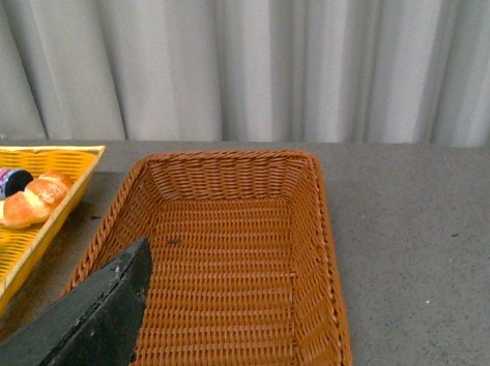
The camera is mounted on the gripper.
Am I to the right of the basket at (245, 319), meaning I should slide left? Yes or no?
yes
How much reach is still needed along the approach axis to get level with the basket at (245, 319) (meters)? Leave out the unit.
0.186
